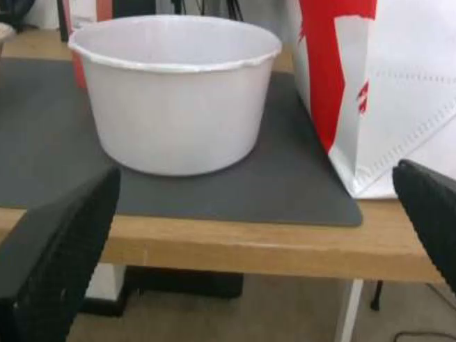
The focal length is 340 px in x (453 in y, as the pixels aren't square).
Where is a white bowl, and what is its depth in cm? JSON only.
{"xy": [175, 90], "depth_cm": 29.7}
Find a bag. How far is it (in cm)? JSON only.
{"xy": [450, 40], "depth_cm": 29.1}
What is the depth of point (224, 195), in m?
0.324
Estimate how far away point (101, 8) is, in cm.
49.7
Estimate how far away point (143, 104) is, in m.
0.306
